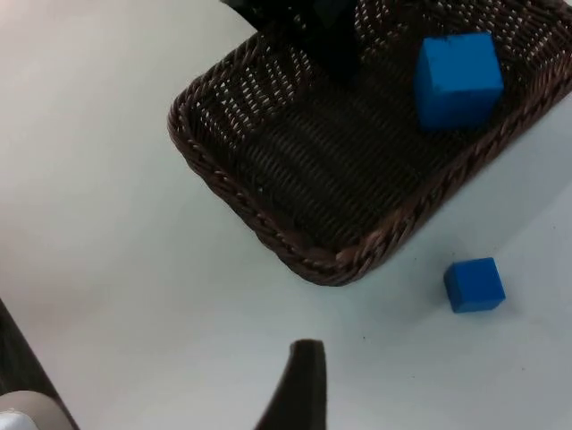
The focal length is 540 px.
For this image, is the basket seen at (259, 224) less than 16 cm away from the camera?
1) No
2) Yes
1)
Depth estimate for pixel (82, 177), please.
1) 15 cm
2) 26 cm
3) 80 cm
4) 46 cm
4)
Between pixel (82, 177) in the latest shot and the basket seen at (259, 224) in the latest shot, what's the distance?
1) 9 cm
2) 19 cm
2)
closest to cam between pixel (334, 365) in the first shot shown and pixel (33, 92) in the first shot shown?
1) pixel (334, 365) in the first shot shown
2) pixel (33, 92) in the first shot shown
1)
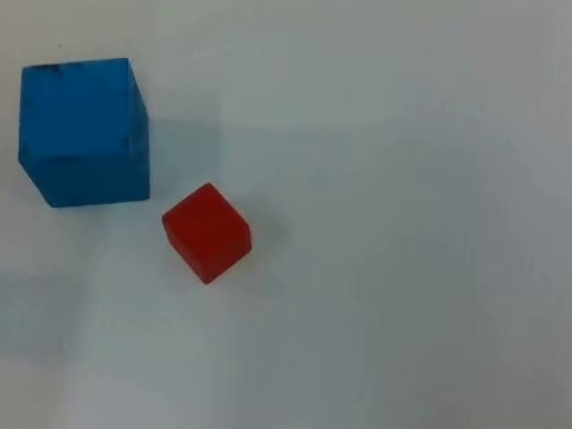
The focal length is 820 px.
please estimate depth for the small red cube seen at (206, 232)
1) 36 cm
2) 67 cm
1)
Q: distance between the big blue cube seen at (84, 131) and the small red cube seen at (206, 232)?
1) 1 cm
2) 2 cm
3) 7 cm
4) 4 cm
3)
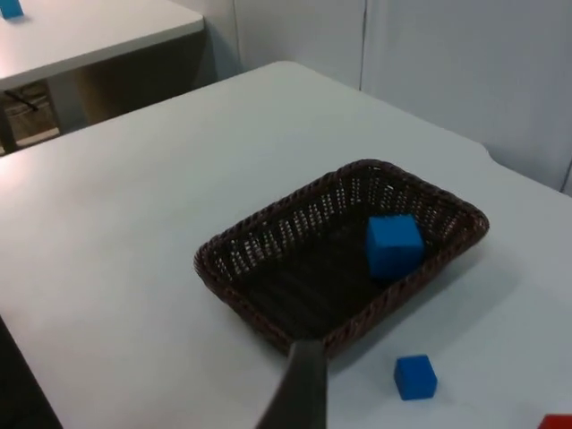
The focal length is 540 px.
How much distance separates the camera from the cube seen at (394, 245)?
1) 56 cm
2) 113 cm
1)
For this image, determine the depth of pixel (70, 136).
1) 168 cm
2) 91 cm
2)
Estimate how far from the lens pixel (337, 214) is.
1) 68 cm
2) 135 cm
1)
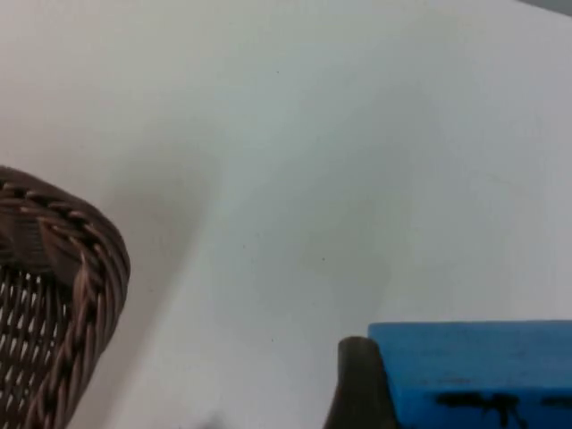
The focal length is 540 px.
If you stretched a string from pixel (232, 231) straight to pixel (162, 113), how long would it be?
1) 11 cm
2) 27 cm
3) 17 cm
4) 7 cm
1)
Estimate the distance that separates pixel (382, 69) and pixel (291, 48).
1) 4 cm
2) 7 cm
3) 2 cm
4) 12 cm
2)
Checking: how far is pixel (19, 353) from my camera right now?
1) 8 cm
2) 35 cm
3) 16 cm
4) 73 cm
2)
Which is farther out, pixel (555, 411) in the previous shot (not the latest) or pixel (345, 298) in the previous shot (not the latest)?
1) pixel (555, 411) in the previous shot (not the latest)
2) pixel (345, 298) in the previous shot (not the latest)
2)
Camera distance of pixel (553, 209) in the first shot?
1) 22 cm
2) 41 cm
2)
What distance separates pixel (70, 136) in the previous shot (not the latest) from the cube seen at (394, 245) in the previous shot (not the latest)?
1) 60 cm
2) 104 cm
1)
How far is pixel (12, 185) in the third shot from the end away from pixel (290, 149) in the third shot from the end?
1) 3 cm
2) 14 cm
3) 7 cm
2)
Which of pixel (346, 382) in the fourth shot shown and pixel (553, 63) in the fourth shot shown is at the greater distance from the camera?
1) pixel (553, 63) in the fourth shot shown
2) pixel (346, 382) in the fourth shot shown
1)
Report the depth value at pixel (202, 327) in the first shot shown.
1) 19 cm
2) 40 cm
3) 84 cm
2)
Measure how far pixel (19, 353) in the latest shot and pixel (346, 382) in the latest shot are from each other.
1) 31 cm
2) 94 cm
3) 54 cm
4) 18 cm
1)
